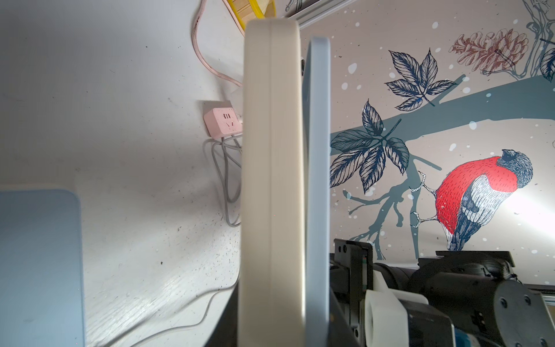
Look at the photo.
Estimate the camera's range to the spot at pixel x=183, y=138.
[A] 74 mm [B] 290 mm [C] 37 mm [D] 146 mm
B
How far is the spot at pixel x=183, y=138 away from the spot at pixel x=100, y=157?
[A] 106 mm [B] 167 mm [C] 412 mm [D] 262 mm
A
Work out how far the spot at pixel x=100, y=157 is from the camera's viewpoint.
[A] 197 mm [B] 298 mm [C] 86 mm [D] 130 mm
A
How far is the spot at pixel x=229, y=175 from me, looking through this camera?
[A] 369 mm [B] 1110 mm [C] 212 mm [D] 640 mm
A
I'm trying to figure out if the spot at pixel x=418, y=93 or the spot at pixel x=89, y=284 is closer to the camera. Which?
[A] the spot at pixel x=89, y=284 [B] the spot at pixel x=418, y=93
A
How far are the spot at pixel x=420, y=204 and the spot at pixel x=217, y=215 from each other?
[A] 728 mm [B] 274 mm [C] 168 mm [D] 447 mm
A
Camera-to-spot at pixel x=217, y=215 range?
[A] 326 mm [B] 3450 mm [C] 1571 mm [D] 716 mm
A
